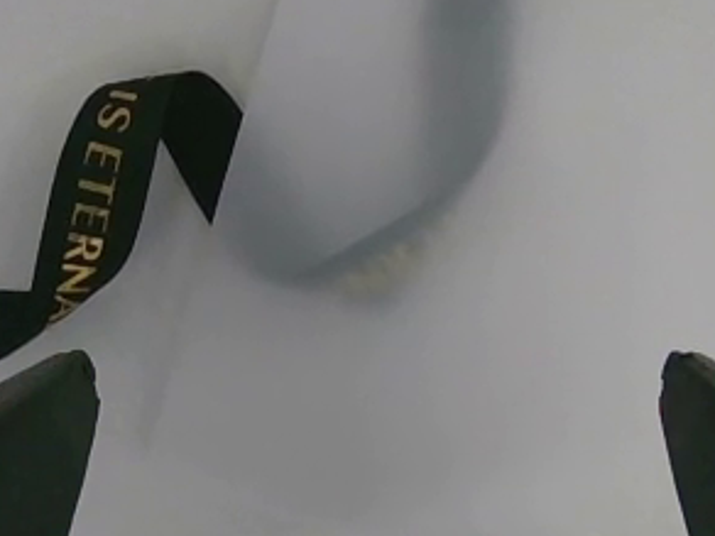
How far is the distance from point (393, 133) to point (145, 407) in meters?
0.11

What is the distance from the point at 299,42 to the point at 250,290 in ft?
0.23

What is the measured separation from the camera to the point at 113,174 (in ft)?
0.85

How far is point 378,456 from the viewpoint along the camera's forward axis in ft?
0.92

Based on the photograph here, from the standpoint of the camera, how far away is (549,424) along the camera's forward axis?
0.27 meters

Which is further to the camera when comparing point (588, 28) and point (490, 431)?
point (490, 431)

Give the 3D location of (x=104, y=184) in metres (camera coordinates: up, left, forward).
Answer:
(0.022, 0.068, 0.260)

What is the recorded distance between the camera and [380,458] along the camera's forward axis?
0.918ft

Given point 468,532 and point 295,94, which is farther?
point 468,532

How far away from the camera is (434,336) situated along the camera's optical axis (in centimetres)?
27.1

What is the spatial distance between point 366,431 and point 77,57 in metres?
0.13

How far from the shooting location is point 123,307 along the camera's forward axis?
276 mm

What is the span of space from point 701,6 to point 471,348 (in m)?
0.11

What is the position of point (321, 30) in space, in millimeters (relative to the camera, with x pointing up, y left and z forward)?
(63, 9, 255)

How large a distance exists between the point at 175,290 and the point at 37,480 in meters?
0.15

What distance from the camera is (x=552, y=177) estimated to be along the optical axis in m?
0.26

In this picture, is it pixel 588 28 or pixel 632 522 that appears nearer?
pixel 588 28

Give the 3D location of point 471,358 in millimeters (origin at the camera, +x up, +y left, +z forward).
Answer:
(-26, -32, 271)

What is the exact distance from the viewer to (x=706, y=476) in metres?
0.13

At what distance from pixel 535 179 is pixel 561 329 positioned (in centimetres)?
4.3

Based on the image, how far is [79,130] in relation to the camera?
0.26 m
